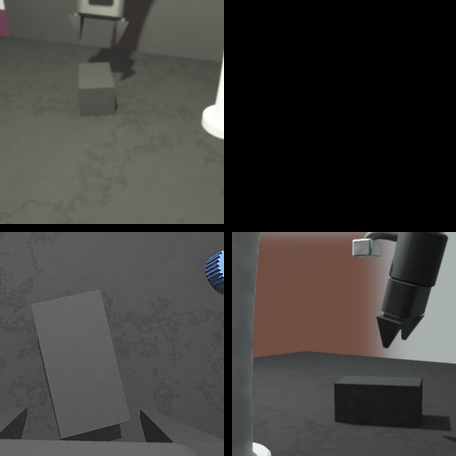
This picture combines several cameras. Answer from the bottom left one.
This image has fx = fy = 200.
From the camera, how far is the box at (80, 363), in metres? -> 0.182 m
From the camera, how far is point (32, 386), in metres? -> 0.228 m
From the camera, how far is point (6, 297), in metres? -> 0.223 m
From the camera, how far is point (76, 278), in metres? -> 0.242 m
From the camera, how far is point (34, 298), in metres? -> 0.231 m
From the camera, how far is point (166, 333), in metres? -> 0.266 m
